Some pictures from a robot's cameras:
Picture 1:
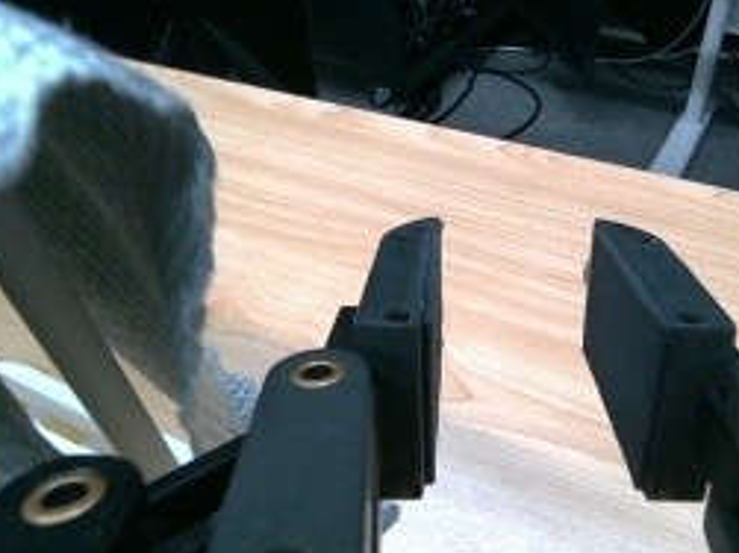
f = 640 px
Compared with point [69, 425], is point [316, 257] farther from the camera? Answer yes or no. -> yes
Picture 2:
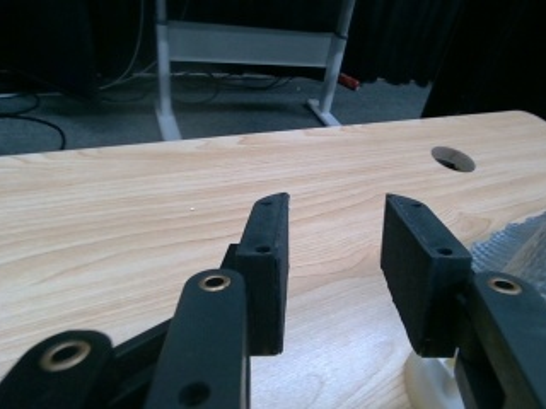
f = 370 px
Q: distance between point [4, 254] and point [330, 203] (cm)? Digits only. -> 22.1
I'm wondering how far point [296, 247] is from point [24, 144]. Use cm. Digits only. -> 139.1
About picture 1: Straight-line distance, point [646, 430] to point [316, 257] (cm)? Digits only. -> 24.9
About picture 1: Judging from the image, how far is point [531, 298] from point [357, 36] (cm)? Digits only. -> 132.3
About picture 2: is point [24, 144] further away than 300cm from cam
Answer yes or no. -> no
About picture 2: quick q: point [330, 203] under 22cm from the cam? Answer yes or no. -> no
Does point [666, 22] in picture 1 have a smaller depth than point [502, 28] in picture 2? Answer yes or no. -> no
